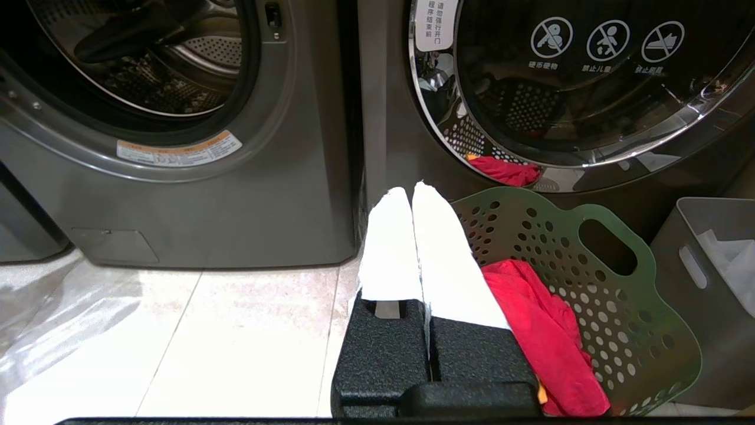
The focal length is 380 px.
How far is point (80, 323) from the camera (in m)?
0.804
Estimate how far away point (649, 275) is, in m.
0.528
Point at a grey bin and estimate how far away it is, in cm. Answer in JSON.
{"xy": [696, 291], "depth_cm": 60.7}
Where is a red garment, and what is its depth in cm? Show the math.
Location: (515, 175)
Opposite edges: (473, 166), (537, 178)
Apparent size = √((537 − 473)² + (178 − 166)²) = 65 px
Real size ≈ 11.5 cm
Depth = focal length × real size ÷ apparent size = 380 × 11.5 ÷ 65 = 67.2 cm
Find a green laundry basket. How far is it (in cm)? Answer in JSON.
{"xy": [517, 228], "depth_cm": 71.2}
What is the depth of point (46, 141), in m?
0.663
